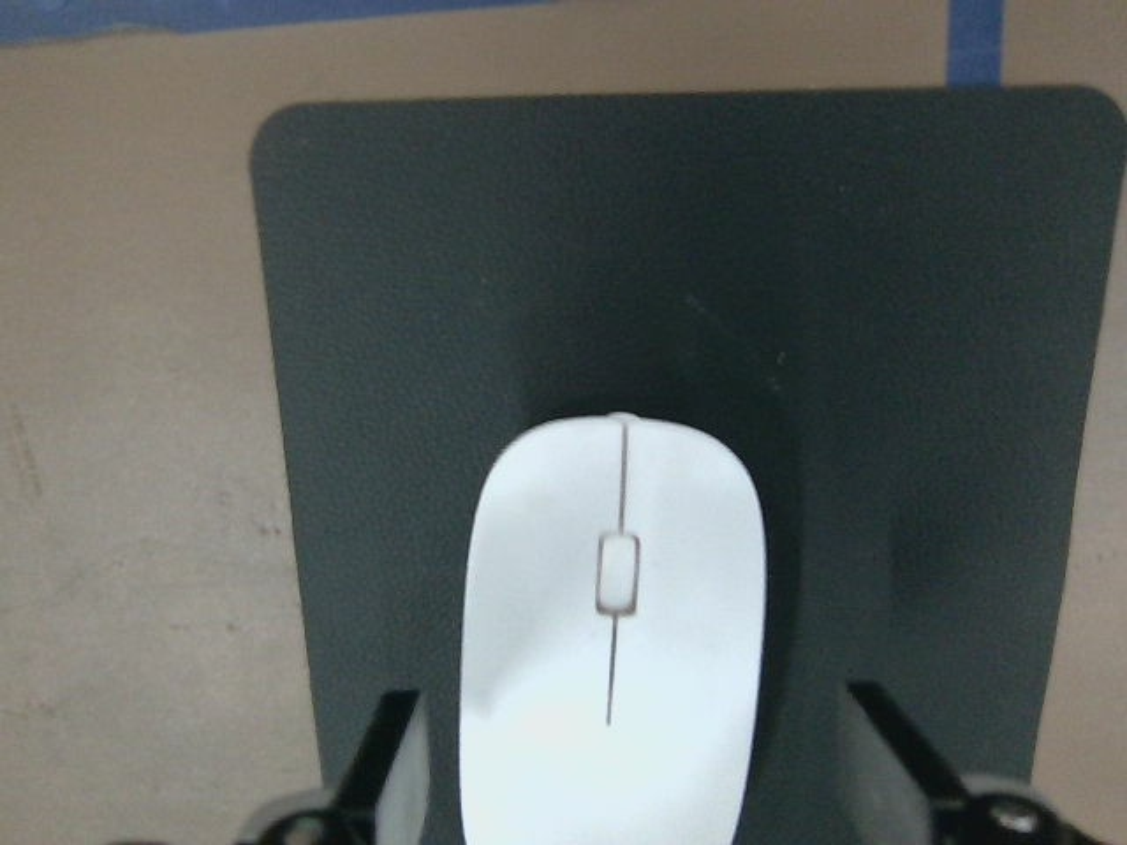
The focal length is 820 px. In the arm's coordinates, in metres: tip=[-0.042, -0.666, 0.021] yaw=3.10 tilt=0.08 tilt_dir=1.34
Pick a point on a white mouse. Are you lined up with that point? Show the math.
White mouse: pixel (613, 634)
Where the gripper would land: (627, 714)
Error right in the picture ≈ -0.003 m
Error up in the picture ≈ 0.018 m
Picture right, in the arm's axes = (cos(yaw), sin(yaw)) = (cos(3.10), sin(3.10)) = (-0.999, 0.042)
Picture up, in the arm's axes = (-sin(yaw), cos(yaw)) = (-0.042, -0.999)
Move = error right · picture right + error up · picture up = -0.003 · (-0.999, 0.042) + 0.018 · (-0.042, -0.999) = (0.002, -0.018) m
New position = tip + move = (-0.042, -0.666) + (0.002, -0.018) = (-0.040, -0.684) m
Distance to move = √(0.002² + (-0.018)²) = 0.018 m
Lined up (within 0.02 m)? 0.018 < 0.02, so yes
